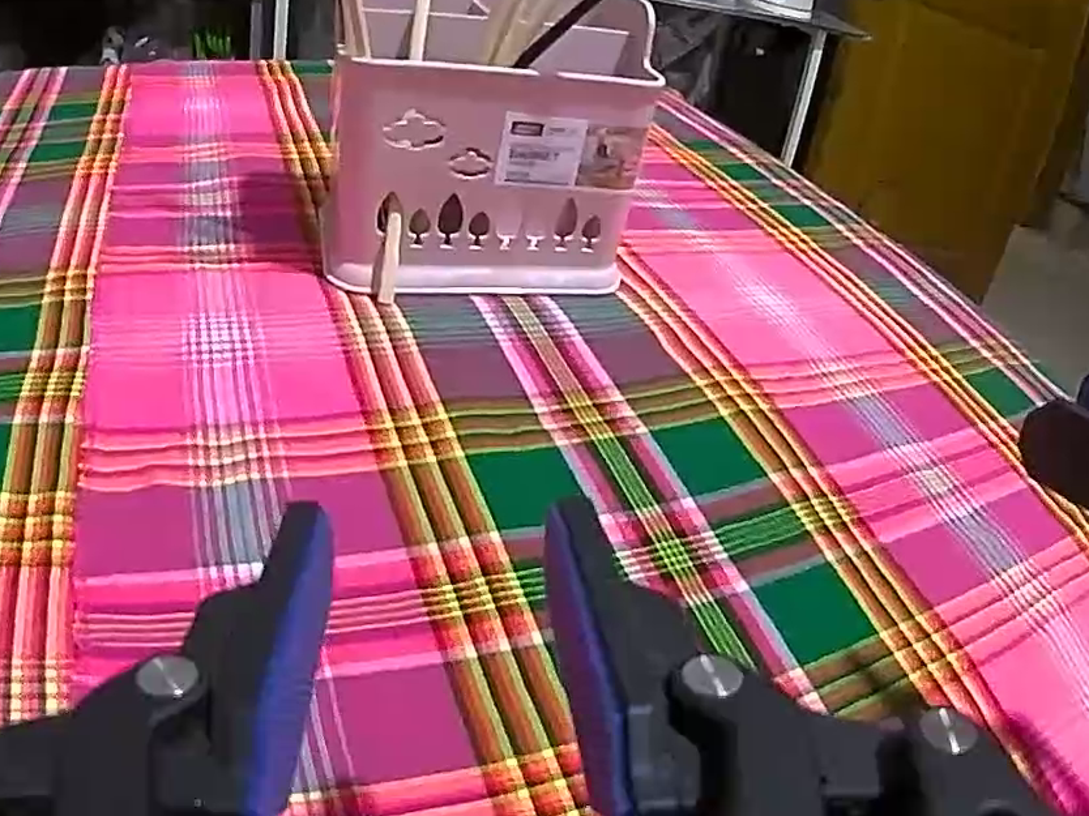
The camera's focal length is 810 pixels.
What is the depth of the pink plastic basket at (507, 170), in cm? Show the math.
Physical size ≈ 13.9 cm
Edges: (335, 122), (641, 146)
Size in pixels = sqrt((641 - 335)^2 + (146 - 122)^2) = 307 px
Depth = focal length * physical size / size in pixels = 810 * 13.9 / 307 = 36.7 cm
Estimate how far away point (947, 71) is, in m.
1.501
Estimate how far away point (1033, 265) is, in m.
2.407
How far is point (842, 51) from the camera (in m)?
1.432
